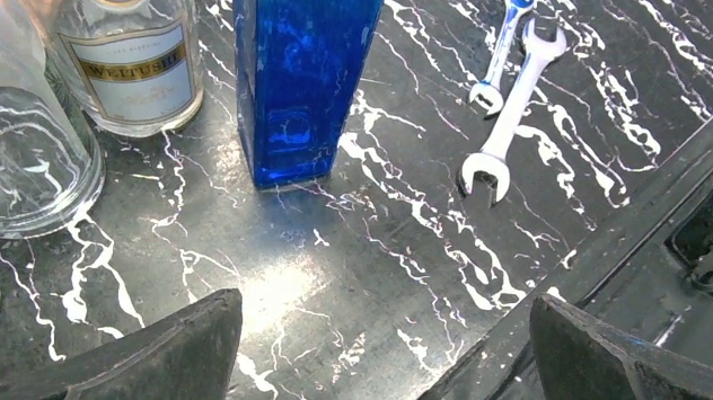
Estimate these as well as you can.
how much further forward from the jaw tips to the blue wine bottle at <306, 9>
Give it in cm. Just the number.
13.7
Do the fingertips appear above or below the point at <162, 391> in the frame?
above
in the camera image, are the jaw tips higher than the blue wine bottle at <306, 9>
no
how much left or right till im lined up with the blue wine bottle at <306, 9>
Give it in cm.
left by 3.6
